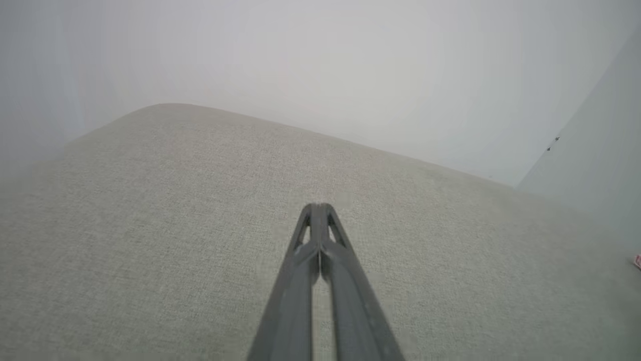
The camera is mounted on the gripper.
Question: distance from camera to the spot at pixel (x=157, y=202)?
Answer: 0.255 m

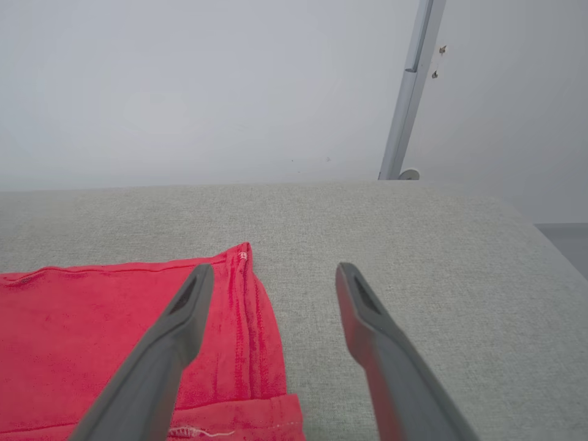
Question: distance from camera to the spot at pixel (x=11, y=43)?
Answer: 0.392 m

